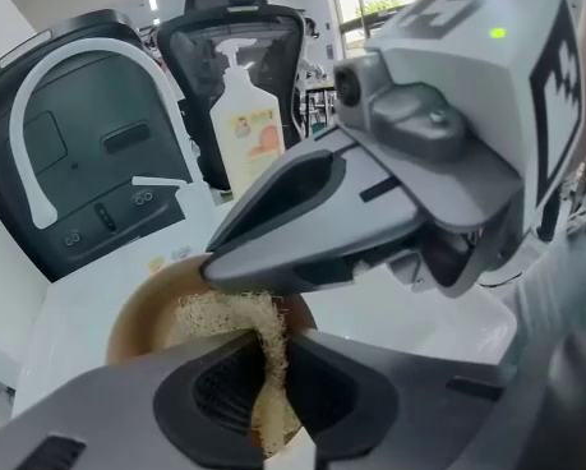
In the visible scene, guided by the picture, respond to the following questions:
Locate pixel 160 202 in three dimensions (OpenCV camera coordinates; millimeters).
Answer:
(-366, -92, 455)

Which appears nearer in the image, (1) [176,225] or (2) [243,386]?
(2) [243,386]

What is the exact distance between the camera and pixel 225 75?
221mm

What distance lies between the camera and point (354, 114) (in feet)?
0.326

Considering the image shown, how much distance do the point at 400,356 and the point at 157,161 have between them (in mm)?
579

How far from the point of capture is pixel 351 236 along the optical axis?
7.5 centimetres

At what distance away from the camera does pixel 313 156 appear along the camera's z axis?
0.369ft

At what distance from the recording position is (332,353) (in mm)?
57

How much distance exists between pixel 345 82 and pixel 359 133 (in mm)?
30

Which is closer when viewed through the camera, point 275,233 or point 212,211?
point 275,233

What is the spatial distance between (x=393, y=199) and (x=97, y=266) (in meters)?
0.505

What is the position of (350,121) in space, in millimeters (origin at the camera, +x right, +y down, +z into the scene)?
(35, -67, 105)

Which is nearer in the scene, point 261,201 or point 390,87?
point 390,87

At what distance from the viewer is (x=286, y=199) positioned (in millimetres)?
126

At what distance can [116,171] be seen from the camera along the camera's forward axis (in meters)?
0.345

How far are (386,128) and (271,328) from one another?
0.103m

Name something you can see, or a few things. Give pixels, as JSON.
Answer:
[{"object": "bowl", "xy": [147, 307]}]

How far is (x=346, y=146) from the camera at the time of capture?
0.105m
